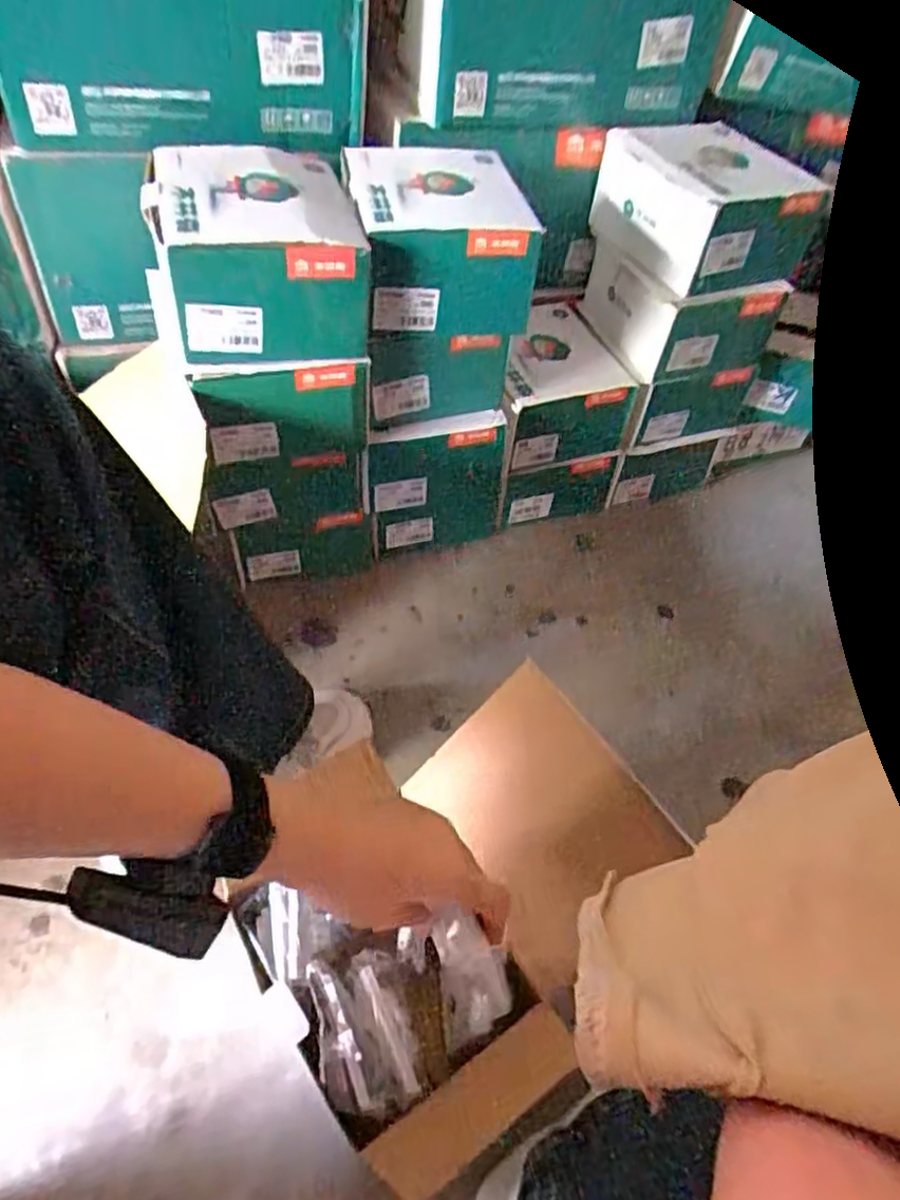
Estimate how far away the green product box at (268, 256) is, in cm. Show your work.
Edges: (154, 252), (370, 252)
Actual size ≈ 19.2 cm
Size in pixels = 370 − 154 = 216 px
Focal length ≈ 710 px
Distance = focal length × actual size ÷ size in pixels = 710 × 19.2 ÷ 216 = 63.1 cm
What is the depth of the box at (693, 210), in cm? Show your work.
Edges: (589, 210), (823, 210)
Actual size ≈ 27.4 cm
Size in pixels = 823 − 589 = 234 px
Distance = focal length × actual size ÷ size in pixels = 710 × 27.4 ÷ 234 = 83.1 cm
